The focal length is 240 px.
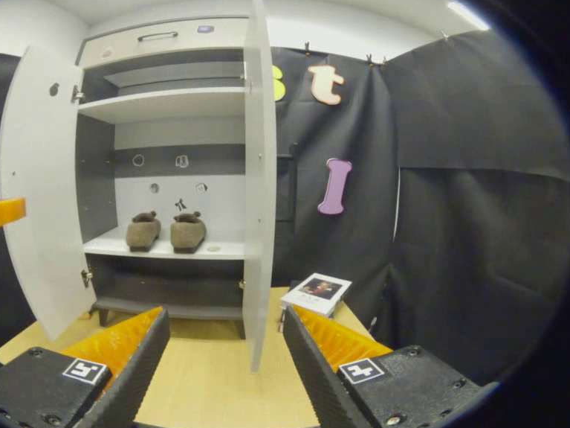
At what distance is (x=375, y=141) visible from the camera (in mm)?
1095

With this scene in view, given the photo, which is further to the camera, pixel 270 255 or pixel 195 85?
pixel 195 85

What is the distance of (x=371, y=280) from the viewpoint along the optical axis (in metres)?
1.233

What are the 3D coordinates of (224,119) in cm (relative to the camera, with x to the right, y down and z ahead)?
(-19.3, -37.9, 75.4)

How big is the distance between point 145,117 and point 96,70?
264 millimetres

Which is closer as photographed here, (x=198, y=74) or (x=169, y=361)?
(x=169, y=361)

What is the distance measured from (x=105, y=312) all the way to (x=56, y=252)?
307 millimetres

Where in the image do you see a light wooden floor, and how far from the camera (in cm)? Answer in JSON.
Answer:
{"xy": [207, 369], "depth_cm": 46.7}

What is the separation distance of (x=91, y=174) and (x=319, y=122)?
98.7cm

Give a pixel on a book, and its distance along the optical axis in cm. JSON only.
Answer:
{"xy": [316, 292], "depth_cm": 81.3}

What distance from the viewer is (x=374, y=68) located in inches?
40.59

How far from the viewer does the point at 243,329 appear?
0.659m

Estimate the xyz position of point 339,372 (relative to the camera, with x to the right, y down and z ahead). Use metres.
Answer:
(0.028, 0.071, 0.074)

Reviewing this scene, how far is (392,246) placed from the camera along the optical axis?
1205 millimetres

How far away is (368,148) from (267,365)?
3.643ft

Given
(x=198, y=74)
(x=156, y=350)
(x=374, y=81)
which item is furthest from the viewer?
(x=374, y=81)

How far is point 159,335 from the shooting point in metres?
0.105

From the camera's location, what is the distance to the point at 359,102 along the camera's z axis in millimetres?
1058

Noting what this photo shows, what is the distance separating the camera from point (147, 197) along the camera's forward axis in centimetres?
73.6
